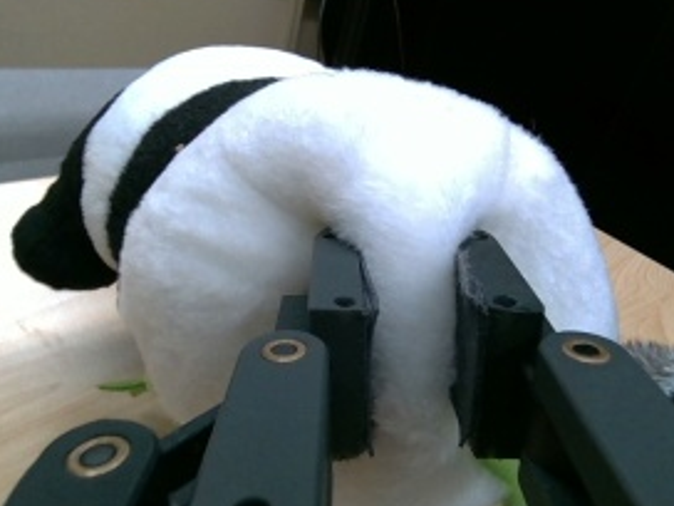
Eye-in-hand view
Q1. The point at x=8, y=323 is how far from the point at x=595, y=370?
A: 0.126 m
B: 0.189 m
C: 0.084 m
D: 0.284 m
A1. D

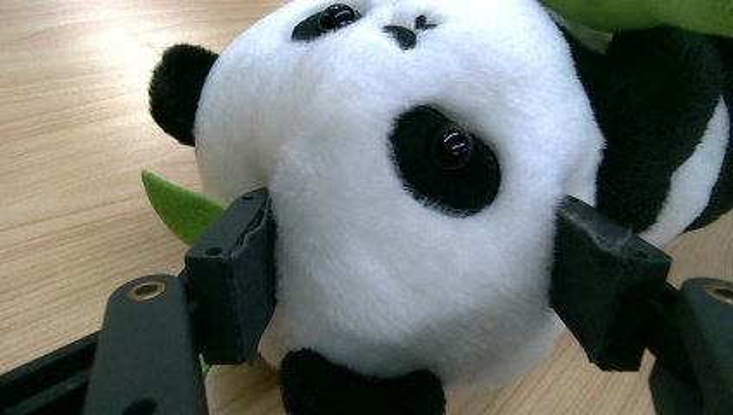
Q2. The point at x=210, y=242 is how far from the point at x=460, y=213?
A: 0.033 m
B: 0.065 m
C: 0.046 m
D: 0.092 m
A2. C

